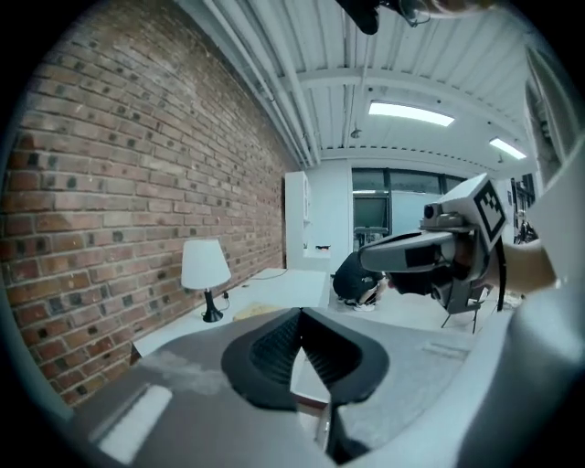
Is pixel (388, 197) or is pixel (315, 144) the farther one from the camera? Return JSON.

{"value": "pixel (388, 197)"}

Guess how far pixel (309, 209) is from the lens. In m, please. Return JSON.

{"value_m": 2.24}

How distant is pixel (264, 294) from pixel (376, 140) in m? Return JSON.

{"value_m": 3.18}

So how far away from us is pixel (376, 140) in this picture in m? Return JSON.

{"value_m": 2.13}

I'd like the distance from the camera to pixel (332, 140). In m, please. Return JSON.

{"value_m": 2.33}

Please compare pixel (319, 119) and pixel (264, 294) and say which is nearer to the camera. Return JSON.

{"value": "pixel (264, 294)"}

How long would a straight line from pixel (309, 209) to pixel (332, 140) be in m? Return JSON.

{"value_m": 1.54}

